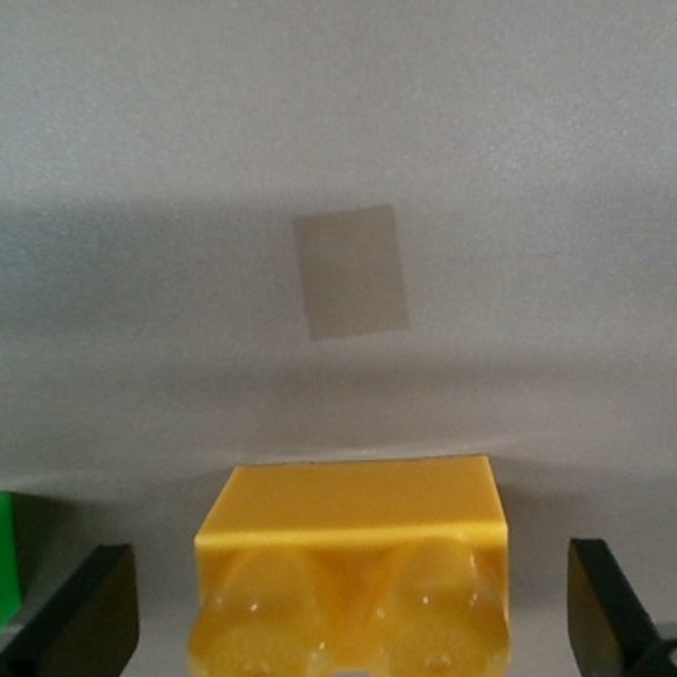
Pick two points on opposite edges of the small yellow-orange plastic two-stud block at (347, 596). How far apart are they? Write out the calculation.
Physical span ≈ 4.7 cm
Endpoints: (343, 462), (350, 670)
Span in pixels = √((350 - 343)² + (670 - 462)²) = 208 px
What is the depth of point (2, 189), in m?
0.168
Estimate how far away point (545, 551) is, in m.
0.181
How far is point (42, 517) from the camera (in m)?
0.177
